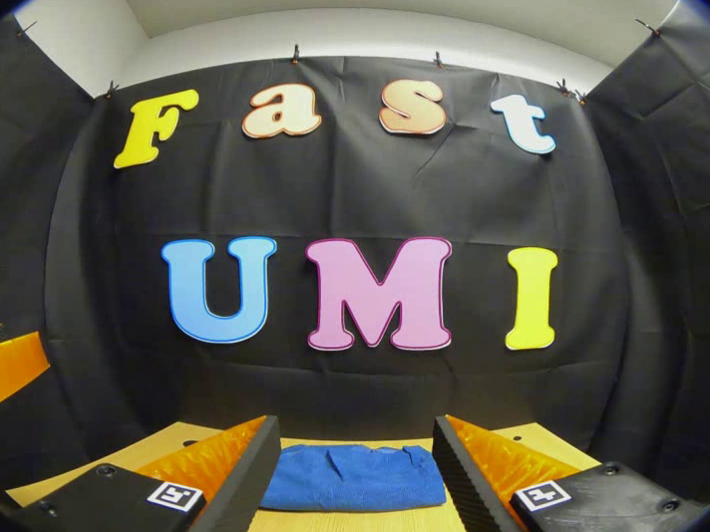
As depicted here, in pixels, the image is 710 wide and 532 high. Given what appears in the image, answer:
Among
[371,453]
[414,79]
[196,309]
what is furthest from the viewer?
[414,79]

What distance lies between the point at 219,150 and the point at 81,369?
841mm

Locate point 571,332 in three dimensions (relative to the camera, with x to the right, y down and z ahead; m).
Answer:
(0.642, 0.213, 0.764)

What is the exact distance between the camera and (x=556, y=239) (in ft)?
2.616

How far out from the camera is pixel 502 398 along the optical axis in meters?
0.758

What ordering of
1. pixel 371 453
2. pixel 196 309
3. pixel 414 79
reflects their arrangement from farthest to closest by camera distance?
pixel 414 79 > pixel 196 309 > pixel 371 453

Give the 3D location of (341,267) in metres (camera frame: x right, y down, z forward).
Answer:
(-0.032, 0.004, 0.770)

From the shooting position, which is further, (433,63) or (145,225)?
(433,63)

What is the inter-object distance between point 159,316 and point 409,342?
2.232ft

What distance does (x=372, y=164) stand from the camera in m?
0.804

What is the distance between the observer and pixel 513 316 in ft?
2.518

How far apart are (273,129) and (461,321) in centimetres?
78.7

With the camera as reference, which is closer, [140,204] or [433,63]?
[140,204]

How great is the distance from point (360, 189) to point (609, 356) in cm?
97.8

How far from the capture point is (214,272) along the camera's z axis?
76.9 cm

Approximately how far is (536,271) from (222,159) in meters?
0.938

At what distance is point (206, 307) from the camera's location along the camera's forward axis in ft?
2.493

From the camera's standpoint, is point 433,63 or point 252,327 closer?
point 252,327

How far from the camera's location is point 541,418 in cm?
75.2

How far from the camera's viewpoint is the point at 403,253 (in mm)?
775

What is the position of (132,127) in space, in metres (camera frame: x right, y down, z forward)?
(-0.740, -0.543, 0.778)

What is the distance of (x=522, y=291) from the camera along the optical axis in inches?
30.48

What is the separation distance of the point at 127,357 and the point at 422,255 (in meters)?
0.921
